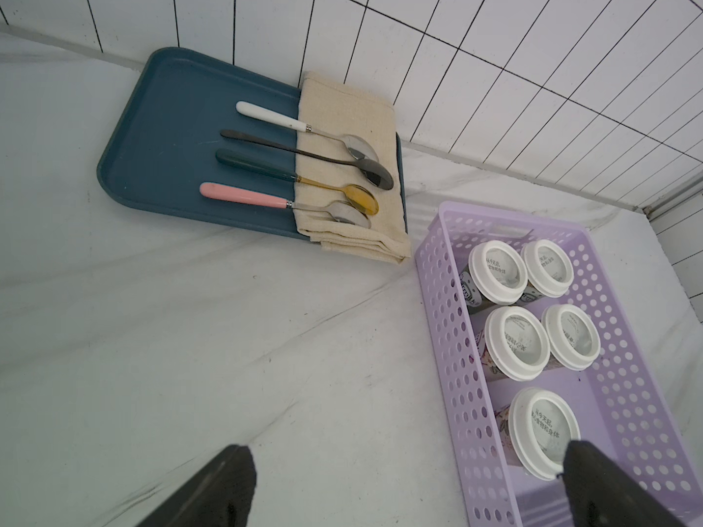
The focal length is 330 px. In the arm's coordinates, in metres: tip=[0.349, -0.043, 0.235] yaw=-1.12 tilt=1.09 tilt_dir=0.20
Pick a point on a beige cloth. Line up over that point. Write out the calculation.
Beige cloth: at (338, 108)
Spot straight below the gripper: (277, 478)
Gap right in the picture ≈ -0.001 m
Gap up in the picture ≈ 0.402 m
Picture right, in the arm's axes = (cos(yaw), sin(yaw)) = (cos(-1.12), sin(-1.12)) = (0.436, -0.900)
Picture up, in the arm's axes = (-sin(yaw), cos(yaw)) = (0.900, 0.436)
Move = gap right × picture right + gap up × picture up = -0.001 × (0.436, -0.900) + 0.402 × (0.900, 0.436) = (0.361, 0.176) m
New position = tip + move = (0.349, -0.043) + (0.361, 0.176) = (0.710, 0.133) m
Distance to move = √(0.361² + 0.176²) = 0.402 m
Lined up to begin with (within 0.02 m)? 0.402 ≥ 0.02, so no
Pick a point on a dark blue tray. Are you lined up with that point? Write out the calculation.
Dark blue tray: at (158, 161)
Spot straight below the gripper: (277, 478)
Gap right in the picture ≈ -0.166 m
Gap up in the picture ≈ 0.257 m
Picture right, in the arm's axes = (cos(yaw), sin(yaw)) = (cos(-1.12), sin(-1.12)) = (0.436, -0.900)
Picture up, in the arm's axes = (-sin(yaw), cos(yaw)) = (0.900, 0.436)
Move = gap right × picture right + gap up × picture up = -0.166 × (0.436, -0.900) + 0.257 × (0.900, 0.436) = (0.159, 0.261) m
New position = tip + move = (0.349, -0.043) + (0.159, 0.261) = (0.508, 0.218) m
Distance to move = √(0.159² + 0.261²) = 0.306 m
Lined up (within 0.02 m)? 0.306 ≥ 0.02, so no
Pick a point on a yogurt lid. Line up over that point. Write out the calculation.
Yogurt lid: at (548, 263)
Spot straight below the gripper: (277, 478)
Gap right in the picture ≈ 0.275 m
Gap up in the picture ≈ 0.220 m
Picture right, in the arm's axes = (cos(yaw), sin(yaw)) = (cos(-1.12), sin(-1.12)) = (0.436, -0.900)
Picture up, in the arm's axes = (-sin(yaw), cos(yaw)) = (0.900, 0.436)
Move = gap right × picture right + gap up × picture up = 0.275 × (0.436, -0.900) + 0.220 × (0.900, 0.436) = (0.318, -0.152) m
New position = tip + move = (0.349, -0.043) + (0.318, -0.152) = (0.667, -0.195) m
Distance to move = √(0.318² + (-0.152)²) = 0.352 m
Lined up to begin with (within 0.02 m)? 0.352 ≥ 0.02, so no
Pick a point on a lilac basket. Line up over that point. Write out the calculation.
Lilac basket: at (646, 457)
Spot straight below the gripper: (277, 478)
Gap right in the picture ≈ 0.402 m
Gap up in the picture ≈ 0.023 m
Picture right, in the arm's axes = (cos(yaw), sin(yaw)) = (cos(-1.12), sin(-1.12)) = (0.436, -0.900)
Picture up, in the arm's axes = (-sin(yaw), cos(yaw)) = (0.900, 0.436)
Move = gap right × picture right + gap up × picture up = 0.402 × (0.436, -0.900) + 0.023 × (0.900, 0.436) = (0.196, -0.352) m
New position = tip + move = (0.349, -0.043) + (0.196, -0.352) = (0.545, -0.395) m
Distance to move = √(0.196² + (-0.352)²) = 0.403 m
Lined up to begin with (within 0.02 m)? 0.403 ≥ 0.02, so no
